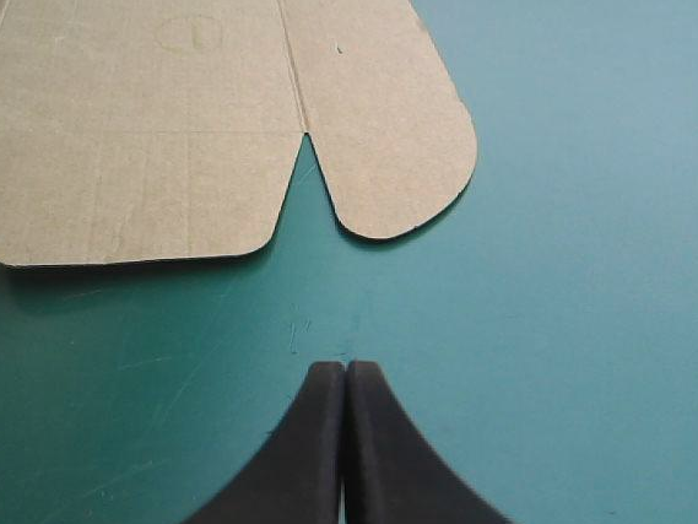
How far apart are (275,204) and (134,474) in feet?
0.286

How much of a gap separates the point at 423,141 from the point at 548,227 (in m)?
0.053

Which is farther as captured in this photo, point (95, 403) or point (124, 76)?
point (124, 76)

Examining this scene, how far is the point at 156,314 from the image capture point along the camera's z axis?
0.168 m

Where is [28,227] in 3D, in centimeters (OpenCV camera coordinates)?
(-9.2, -1.0, 17.3)

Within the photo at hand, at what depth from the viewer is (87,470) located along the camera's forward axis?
140 mm

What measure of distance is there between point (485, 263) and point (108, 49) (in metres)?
0.168

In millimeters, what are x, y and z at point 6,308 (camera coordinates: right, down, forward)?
(-94, 13, 166)

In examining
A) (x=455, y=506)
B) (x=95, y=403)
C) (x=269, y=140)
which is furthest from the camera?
(x=269, y=140)

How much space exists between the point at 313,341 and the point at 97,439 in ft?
0.189

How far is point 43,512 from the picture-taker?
5.25 inches

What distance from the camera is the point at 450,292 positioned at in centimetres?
17.8

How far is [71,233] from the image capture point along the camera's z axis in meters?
0.174

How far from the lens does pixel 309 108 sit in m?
0.224

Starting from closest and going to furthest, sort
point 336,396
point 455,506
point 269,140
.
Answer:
point 455,506
point 336,396
point 269,140

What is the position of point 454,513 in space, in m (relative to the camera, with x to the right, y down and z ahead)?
(0.012, 0.029, 0.071)

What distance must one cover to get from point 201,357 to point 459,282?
0.077 metres

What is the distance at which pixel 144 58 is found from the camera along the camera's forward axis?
23.5cm

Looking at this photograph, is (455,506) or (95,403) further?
(95,403)

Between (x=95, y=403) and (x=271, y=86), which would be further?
(x=271, y=86)

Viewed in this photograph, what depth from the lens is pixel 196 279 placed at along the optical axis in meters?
0.175

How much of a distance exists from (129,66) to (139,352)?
12.5cm

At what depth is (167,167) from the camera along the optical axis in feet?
0.641
